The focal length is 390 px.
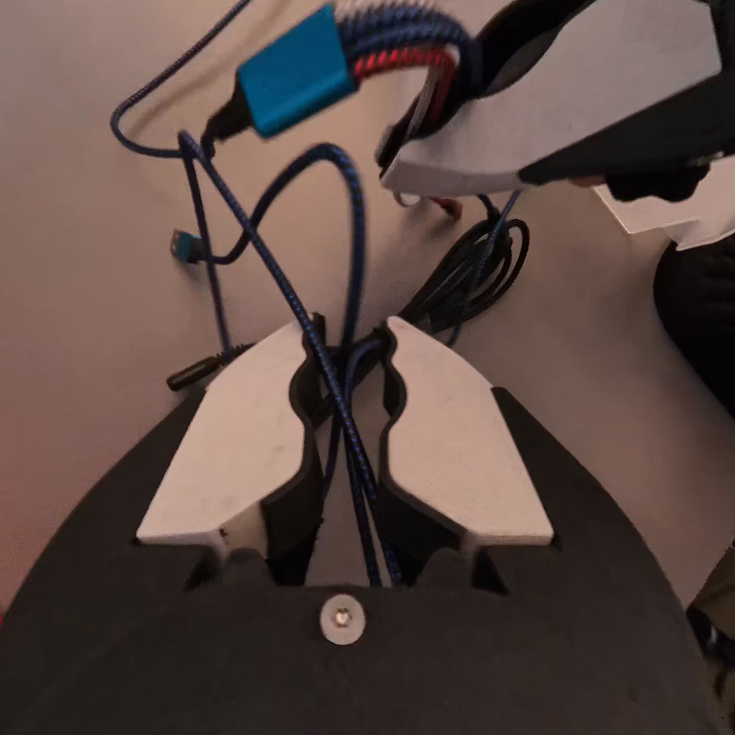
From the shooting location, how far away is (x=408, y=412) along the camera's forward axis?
0.088m

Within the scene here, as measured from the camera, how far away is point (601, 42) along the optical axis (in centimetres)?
8.3

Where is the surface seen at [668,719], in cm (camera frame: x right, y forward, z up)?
(3.4, 4.8, -4.0)

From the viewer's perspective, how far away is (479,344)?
0.247m

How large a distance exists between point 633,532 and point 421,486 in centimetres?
3.4

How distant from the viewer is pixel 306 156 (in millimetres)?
111

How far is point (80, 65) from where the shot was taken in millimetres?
191

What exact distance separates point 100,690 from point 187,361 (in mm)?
179

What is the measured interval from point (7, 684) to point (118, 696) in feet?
0.054

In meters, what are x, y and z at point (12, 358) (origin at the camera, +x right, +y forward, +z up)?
(-0.175, 0.187, 0.006)

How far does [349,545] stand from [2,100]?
0.296 meters

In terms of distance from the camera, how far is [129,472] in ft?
0.242

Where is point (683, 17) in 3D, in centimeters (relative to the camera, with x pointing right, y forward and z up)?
(6.2, 7.5, 6.9)

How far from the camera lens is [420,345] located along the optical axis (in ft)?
0.361

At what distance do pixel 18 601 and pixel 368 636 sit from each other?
0.050 meters

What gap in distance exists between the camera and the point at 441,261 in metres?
0.233

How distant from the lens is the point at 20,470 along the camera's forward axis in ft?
0.619

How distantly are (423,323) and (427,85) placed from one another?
133 mm
